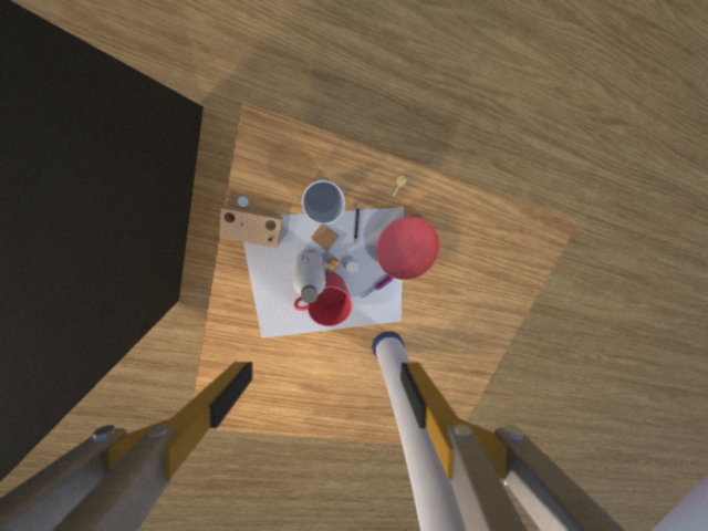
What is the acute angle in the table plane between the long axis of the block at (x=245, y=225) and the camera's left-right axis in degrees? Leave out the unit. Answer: 13
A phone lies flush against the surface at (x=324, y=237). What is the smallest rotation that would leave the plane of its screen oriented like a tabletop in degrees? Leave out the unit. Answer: 20
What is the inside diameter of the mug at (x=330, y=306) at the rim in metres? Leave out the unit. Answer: 0.10
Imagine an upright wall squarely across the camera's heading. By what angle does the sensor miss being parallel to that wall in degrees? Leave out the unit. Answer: 68
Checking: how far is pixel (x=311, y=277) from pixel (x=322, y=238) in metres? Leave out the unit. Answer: 0.15
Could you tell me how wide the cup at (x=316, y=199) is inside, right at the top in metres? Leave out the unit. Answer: 0.08
